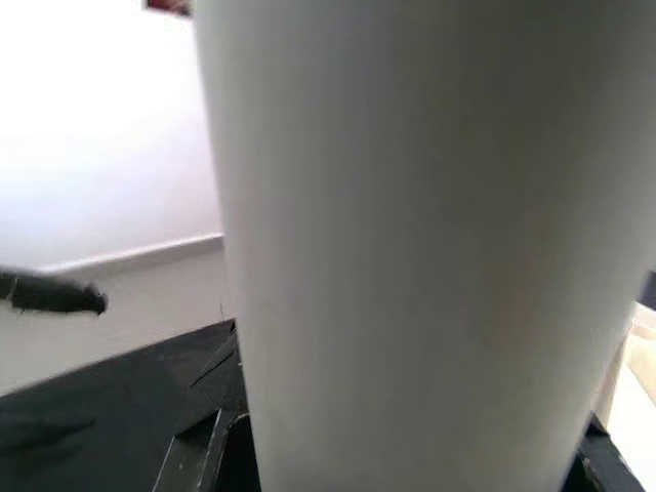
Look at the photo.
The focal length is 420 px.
In this image, the depth of the leg at pixel column 431, row 246 is roughly 46 millimeters.
Relative to the camera, the spot at column 593, row 45 sits at a depth of 40 millimeters.
The depth at the spot at column 497, row 311 is 48 millimeters.
Taking depth into account, the spot at column 423, row 287 and the leg at pixel column 431, row 246 are 5 millimeters apart.
